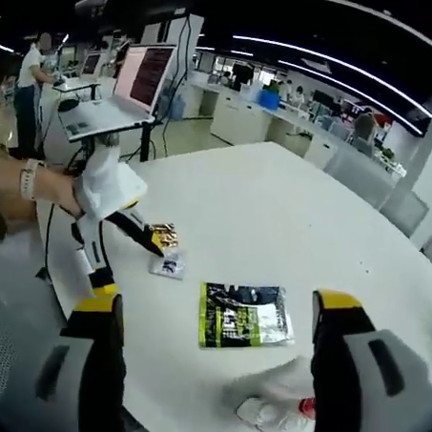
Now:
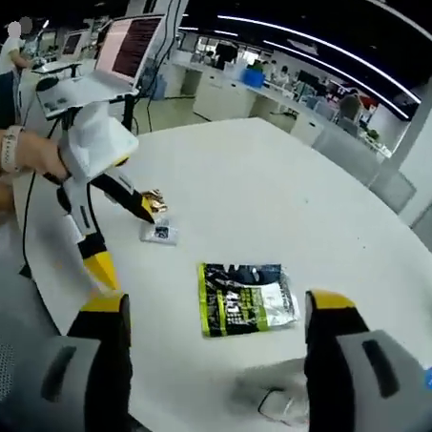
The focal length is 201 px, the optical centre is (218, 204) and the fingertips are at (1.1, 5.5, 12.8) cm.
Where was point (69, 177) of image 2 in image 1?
[82, 215]
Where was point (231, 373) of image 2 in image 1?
[221, 381]
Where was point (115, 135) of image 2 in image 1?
[124, 180]
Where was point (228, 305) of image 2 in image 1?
[225, 321]
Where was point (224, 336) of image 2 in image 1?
[218, 347]
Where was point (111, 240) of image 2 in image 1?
[120, 272]
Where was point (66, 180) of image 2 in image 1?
[79, 218]
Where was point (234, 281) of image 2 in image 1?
[232, 300]
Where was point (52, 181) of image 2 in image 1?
[69, 213]
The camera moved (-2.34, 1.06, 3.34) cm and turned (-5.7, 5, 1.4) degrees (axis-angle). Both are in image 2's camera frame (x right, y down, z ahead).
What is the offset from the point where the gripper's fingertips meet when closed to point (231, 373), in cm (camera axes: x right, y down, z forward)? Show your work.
In image 1: (221, 381)
Lens distortion: too large to triangulate
Depth by eye ≈ 18.2 cm
Right of the camera ≈ 1.6 cm
Down from the camera ≈ 20.8 cm
Offset = (right, down, depth) - fingertips = (1.6, 20.8, 18.2) - (1.1, 5.5, 12.8) = (0.5, 15.3, 5.4) cm
Is that point where the fingertips would close? no
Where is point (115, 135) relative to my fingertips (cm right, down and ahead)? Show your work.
In image 1: (124, 180)
Lens distortion: too large to triangulate
Depth by eye ≈ 18.1 cm
Right of the camera ≈ -10.6 cm
Down from the camera ≈ -7.2 cm
Offset = (right, down, depth) - fingertips = (-10.6, -7.2, 18.1) - (1.1, 5.5, 12.8) = (-11.7, -12.7, 5.3) cm
Is that point where the fingertips would close? no
